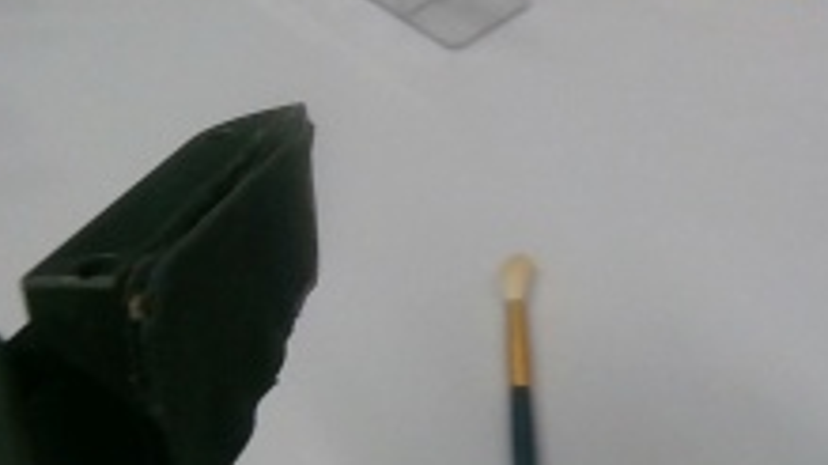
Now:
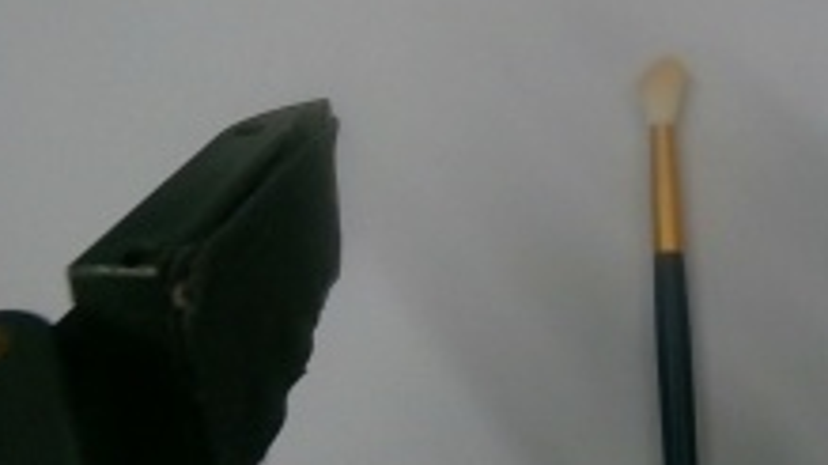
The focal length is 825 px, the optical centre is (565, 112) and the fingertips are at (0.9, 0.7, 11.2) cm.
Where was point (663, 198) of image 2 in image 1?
[516, 351]
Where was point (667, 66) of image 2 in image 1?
[519, 260]
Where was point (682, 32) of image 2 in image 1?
[532, 235]
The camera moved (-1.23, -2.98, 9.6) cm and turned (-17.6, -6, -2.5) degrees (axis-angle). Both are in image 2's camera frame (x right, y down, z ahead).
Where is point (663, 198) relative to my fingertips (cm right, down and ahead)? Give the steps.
Same point in image 1: (516, 351)
Lens distortion: small
With the camera's turn undone = (516, 351) rotated by (17.6, 6, 2.5) degrees = (599, 91)
Shift in y = 91 − 198 = -107 px
Pixels from centre = 91 − 112 = -21 px
Depth = (focal length × move down − pixels from centre × move ahead) ÷ shift = (825 × (-2.98) − (-21) × 9.6) ÷ (-107) = (-2458.5 − (-201.6)) ÷ (-107) = -2256.9 ÷ (-107) = 21.1 cm
Right of the camera = (x − centre x) × depth ÷ focal length = (663 − 565) × 21.1 ÷ 825 = 2.5 cm
Down from the camera = (y − centre y) × depth ÷ focal length = (198 − 112) × 21.1 ÷ 825 = 2.2 cm
Offset = (right, down, depth) − fingertips = (2.5, 2.2, 21.1) − (0.9, 0.7, 11.2) = (1.6, 1.5, 9.9) cm
Between the fingers? no
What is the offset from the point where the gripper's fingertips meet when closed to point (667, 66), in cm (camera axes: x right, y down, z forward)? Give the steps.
Same point in image 1: (519, 260)
Lens distortion: small
With the camera's turn undone = (519, 260) rotated by (17.6, 6, 2.5) degrees = (605, 4)
Shift in x = 605 − 667 = -62 px
Pixels from centre = 605 − 565 = 40 px
Depth = (focal length × move right − pixels from centre × move ahead) ÷ shift = (825 × (-1.23) − 40 × 9.6) ÷ (-62) = (-1014.75 − 384) ÷ (-62) = -1398.75 ÷ (-62) = 22.6 cm
Right of the camera = (x − centre x) × depth ÷ focal length = (667 − 565) × 22.6 ÷ 825 = 2.8 cm
Down from the camera = (y − centre y) × depth ÷ focal length = (66 − 112) × 22.6 ÷ 825 = -1.3 cm
Offset = (right, down, depth) − fingertips = (2.8, -1.3, 22.6) − (0.9, 0.7, 11.2) = (1.9, -2.0, 11.4) cm
Between the fingers? no
